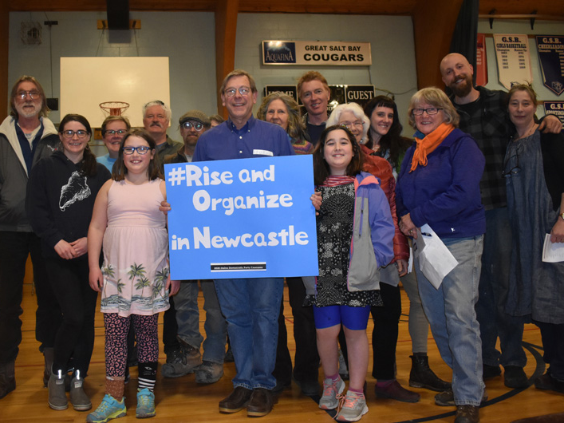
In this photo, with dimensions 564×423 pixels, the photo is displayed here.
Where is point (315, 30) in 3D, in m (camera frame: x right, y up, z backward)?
(0.63, 3.40, -9.25)

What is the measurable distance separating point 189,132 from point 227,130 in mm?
1059

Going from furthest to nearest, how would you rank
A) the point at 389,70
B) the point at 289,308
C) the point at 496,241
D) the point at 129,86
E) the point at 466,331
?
the point at 389,70, the point at 129,86, the point at 289,308, the point at 496,241, the point at 466,331

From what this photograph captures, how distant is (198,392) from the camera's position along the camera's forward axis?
2.80 metres

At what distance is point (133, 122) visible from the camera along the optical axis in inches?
306

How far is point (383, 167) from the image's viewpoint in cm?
270

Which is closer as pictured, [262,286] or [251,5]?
[262,286]

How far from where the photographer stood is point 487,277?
9.47 ft

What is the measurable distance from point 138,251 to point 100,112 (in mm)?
5921

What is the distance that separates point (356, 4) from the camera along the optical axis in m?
9.19

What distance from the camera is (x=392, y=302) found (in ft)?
8.57

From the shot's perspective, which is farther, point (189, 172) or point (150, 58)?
point (150, 58)

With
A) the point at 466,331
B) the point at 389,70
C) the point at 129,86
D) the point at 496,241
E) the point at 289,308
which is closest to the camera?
the point at 466,331

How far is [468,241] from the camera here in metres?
2.32

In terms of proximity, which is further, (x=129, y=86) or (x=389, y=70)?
(x=389, y=70)

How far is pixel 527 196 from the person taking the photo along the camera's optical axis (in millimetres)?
2710

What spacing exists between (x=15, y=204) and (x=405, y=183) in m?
2.19

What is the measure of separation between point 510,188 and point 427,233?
774 millimetres

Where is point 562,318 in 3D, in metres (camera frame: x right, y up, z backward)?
(1.45, -0.55, -2.55)

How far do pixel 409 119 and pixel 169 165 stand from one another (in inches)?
50.9

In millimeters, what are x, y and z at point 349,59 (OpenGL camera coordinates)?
(1276, 2859, -9257)

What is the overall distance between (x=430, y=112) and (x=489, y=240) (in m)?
0.92

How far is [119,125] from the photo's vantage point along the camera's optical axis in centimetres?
351
